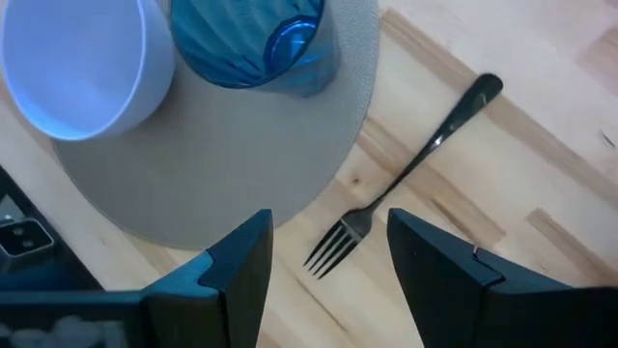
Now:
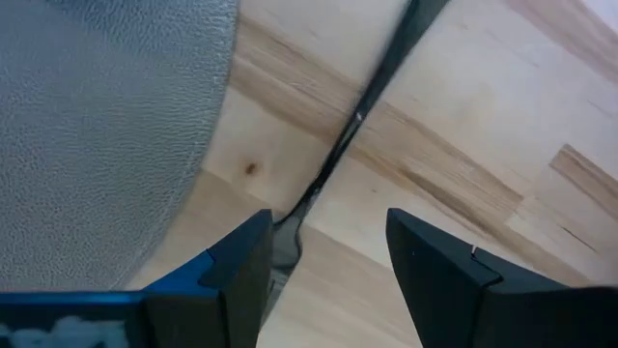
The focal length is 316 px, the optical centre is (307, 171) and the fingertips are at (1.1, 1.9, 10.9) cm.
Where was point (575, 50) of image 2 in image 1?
[545, 156]
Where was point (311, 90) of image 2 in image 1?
[390, 151]
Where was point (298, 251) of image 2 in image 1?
[369, 228]
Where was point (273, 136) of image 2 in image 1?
[369, 168]
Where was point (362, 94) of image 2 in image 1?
[415, 157]
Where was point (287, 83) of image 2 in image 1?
[380, 146]
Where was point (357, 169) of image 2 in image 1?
[406, 192]
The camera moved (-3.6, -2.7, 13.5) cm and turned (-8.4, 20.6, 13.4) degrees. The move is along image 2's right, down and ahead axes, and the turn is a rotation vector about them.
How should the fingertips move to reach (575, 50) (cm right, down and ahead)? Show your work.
In image 1: (545, 156)
Lens distortion: small
Corrected for the turn = (545, 156) rotated by (8.4, -20.6, -13.4) degrees = (391, 80)
Parallax in x = 391 - 575 = -184 px
Pixels from centre = 391 - 307 = 84 px
Depth = (focal length * move right - pixels from centre * move ahead) / parallax = (316 * (-3.6) - 84 * 13.5) / (-184) = (-1137.6 - 1134) / (-184) = -2271.6 / (-184) = 12.3 cm
Right of the camera ≈ 10.6 cm
Down from the camera ≈ -4.8 cm
Offset = (right, down, depth) - fingertips = (10.6, -4.8, 12.3) - (1.1, 1.9, 10.9) = (9.5, -6.7, 1.4) cm
Is that point where the fingertips would close? no
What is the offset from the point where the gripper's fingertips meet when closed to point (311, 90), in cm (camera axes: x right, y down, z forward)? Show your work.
In image 1: (390, 151)
Lens distortion: small
Corrected for the turn = (390, 151) rotated by (8.4, -20.6, -13.4) degrees = (263, 99)
Parallax in x = 263 - 311 = -48 px
Pixels from centre = 263 - 307 = -44 px
Depth = (focal length * move right - pixels from centre * move ahead) / parallax = (316 * (-3.6) - (-44) * 13.5) / (-48) = (-1137.6 - (-594)) / (-48) = -543.6 / (-48) = 11.3 cm
Right of the camera = (x - centre x) * depth / focal length = (311 - 307) * 11.3 / 316 = 0.1 cm
Down from the camera = (y - centre y) * depth / focal length = (90 - 171) * 11.3 / 316 = -2.9 cm
Offset = (right, down, depth) - fingertips = (0.1, -2.9, 11.3) - (1.1, 1.9, 10.9) = (-1.0, -4.8, 0.4) cm
Is that point where the fingertips would close? no
